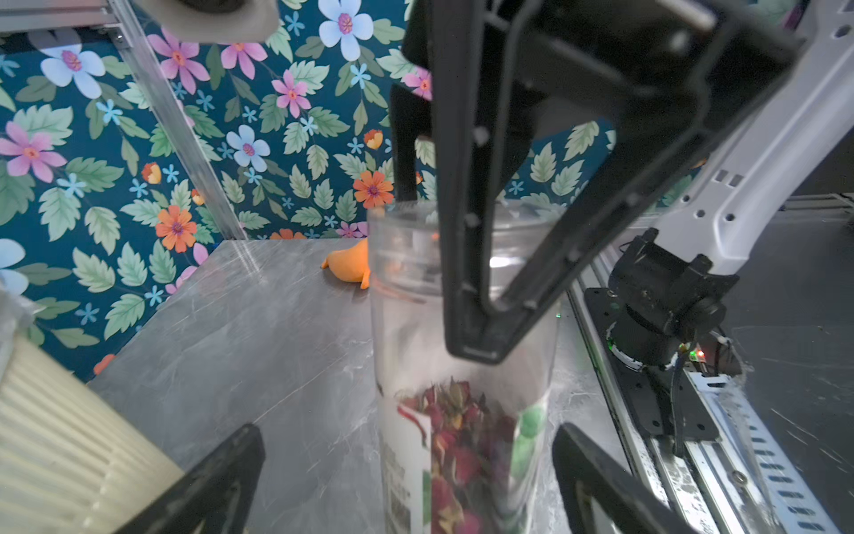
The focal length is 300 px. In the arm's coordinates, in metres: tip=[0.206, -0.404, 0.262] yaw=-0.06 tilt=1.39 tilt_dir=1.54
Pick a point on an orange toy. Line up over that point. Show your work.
Orange toy: pixel (345, 262)
Going straight down, the gripper lands at: (417, 453)
Offset right in the picture: about -0.144 m
Offset up in the picture: about 0.374 m
Picture right, in the arm's axes = (cos(yaw), sin(yaw)) = (cos(-0.06), sin(-0.06)) = (0.998, -0.060)
Picture up, in the arm's axes = (-sin(yaw), cos(yaw)) = (0.060, 0.998)
Move = offset right * picture right + offset up * picture up = -0.144 * (0.998, -0.060) + 0.374 * (0.060, 0.998) = (-0.121, 0.382) m
Goal = tip + move = (0.206, -0.404) + (-0.121, 0.382) = (0.085, -0.022) m
Distance to move = sqrt((-0.121)^2 + 0.382^2) = 0.401 m
Lined up before moving (within 0.02 m)? 0.401 >= 0.02, so no
